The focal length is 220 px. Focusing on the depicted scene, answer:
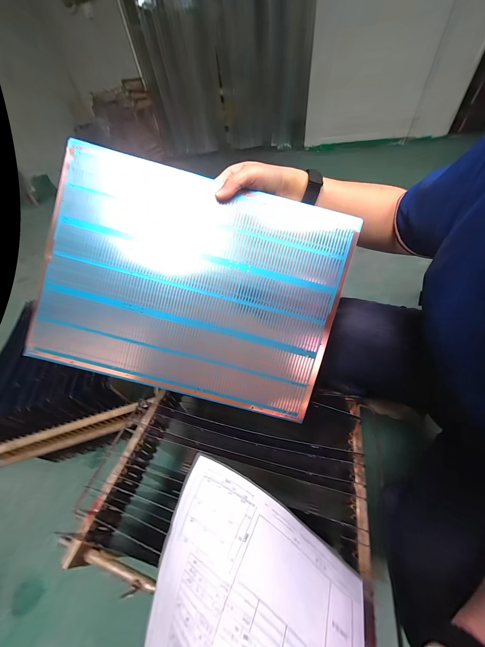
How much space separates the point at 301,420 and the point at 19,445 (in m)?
0.612

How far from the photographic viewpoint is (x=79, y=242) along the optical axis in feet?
0.983

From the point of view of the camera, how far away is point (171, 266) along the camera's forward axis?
302 mm

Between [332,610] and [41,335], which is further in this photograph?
[41,335]

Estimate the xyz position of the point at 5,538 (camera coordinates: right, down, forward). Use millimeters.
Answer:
(-557, 505, 510)

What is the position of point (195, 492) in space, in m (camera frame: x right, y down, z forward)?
(-0.054, 0.196, 0.253)

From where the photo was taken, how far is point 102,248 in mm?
301

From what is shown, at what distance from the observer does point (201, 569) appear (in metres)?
0.196

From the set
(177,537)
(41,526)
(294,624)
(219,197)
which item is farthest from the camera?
(41,526)

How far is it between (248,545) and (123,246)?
0.370m

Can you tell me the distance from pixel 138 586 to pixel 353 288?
44.85 inches

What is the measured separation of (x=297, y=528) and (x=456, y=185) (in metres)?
0.362

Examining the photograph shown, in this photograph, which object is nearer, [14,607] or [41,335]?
[41,335]

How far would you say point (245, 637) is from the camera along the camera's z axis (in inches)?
6.20

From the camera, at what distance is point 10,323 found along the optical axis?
1303mm

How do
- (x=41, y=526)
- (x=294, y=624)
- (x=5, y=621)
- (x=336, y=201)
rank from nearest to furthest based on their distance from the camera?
(x=294, y=624), (x=336, y=201), (x=5, y=621), (x=41, y=526)

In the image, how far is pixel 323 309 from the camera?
308mm

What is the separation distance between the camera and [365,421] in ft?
1.965

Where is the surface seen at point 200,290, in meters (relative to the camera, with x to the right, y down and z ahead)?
(-0.059, -0.046, 0.305)

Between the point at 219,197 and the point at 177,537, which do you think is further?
the point at 219,197

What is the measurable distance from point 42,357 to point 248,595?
35.9 cm

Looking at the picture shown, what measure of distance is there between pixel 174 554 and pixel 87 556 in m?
0.276

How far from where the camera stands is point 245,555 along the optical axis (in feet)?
0.644
